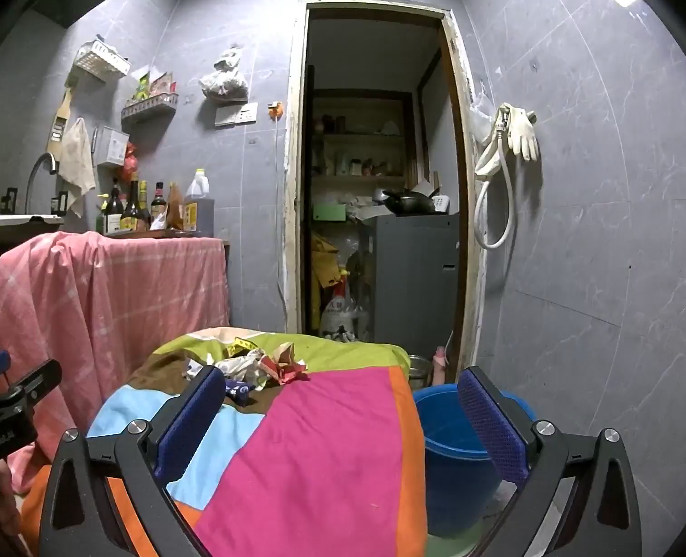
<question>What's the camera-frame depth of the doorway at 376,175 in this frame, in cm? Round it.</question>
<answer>around 218 centimetres</answer>
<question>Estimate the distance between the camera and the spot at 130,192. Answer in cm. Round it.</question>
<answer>around 74 centimetres</answer>
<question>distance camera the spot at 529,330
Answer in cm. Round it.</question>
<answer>around 80 centimetres</answer>
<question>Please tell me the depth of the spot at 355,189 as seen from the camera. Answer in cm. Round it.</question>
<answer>around 220 centimetres</answer>
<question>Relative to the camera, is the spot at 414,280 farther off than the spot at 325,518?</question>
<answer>yes</answer>
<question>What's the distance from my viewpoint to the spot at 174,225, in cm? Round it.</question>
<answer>around 80 centimetres</answer>
